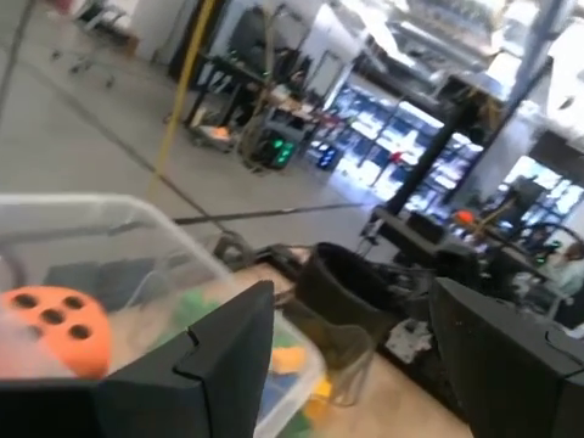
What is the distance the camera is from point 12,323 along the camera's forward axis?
214 millimetres

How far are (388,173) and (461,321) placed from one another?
17.899 ft

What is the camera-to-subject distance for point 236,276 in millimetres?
679

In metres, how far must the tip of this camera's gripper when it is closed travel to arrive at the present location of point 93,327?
0.28

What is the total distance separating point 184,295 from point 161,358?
339 millimetres

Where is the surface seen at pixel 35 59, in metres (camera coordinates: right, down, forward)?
(-2.492, -1.560, 3.977)

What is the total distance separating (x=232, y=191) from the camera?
3632 mm

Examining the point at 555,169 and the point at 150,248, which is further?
the point at 555,169

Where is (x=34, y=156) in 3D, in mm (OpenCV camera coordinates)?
(-1592, -388, 2525)

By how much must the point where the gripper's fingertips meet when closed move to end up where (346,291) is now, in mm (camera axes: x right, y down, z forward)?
(56, 76, 409)

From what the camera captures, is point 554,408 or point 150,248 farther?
point 150,248

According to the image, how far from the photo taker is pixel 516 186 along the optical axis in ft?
10.76

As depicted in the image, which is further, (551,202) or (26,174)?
(551,202)

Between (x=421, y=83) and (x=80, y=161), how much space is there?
4230 mm

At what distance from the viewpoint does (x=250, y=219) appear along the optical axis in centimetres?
325.5

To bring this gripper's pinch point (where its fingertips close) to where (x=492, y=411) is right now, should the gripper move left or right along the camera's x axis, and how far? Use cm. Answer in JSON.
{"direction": "right", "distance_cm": 2.3}

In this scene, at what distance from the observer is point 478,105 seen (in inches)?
42.98

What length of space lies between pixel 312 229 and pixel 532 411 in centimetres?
377.3

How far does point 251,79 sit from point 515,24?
2898 millimetres

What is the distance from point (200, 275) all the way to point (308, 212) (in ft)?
12.64

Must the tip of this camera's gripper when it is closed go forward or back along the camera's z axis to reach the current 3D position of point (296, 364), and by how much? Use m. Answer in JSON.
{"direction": "forward", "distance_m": 0.220}

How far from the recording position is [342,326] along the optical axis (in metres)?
0.52

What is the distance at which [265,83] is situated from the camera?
4.46 meters

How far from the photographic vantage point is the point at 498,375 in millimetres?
71

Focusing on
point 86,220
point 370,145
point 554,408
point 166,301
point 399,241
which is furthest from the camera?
point 370,145

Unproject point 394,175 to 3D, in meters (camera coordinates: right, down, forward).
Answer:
(1.409, -0.589, 5.330)

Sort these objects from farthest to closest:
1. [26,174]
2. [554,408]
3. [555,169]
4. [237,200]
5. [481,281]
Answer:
[555,169]
[237,200]
[26,174]
[481,281]
[554,408]
